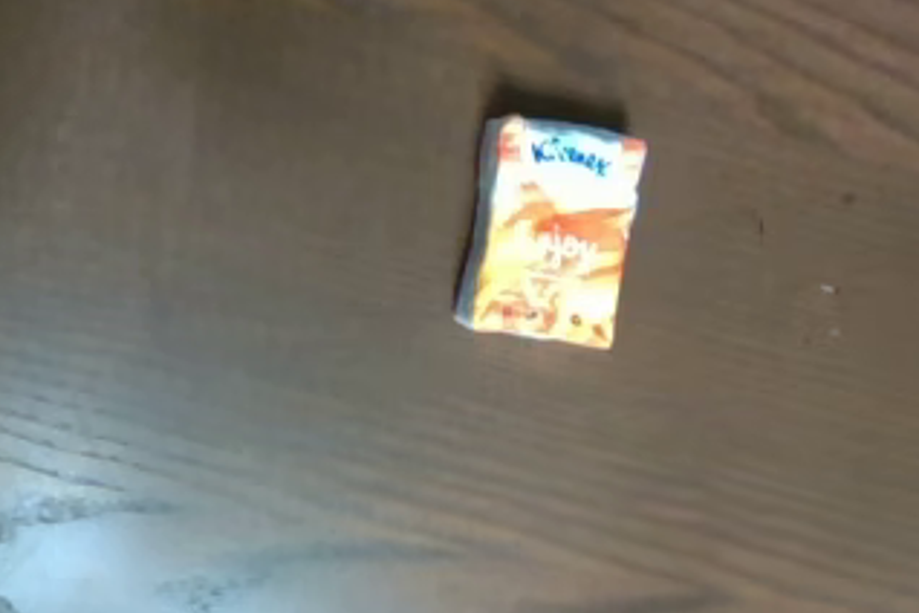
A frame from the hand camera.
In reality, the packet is 5.2 cm wide.
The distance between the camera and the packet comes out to 30.9 cm.
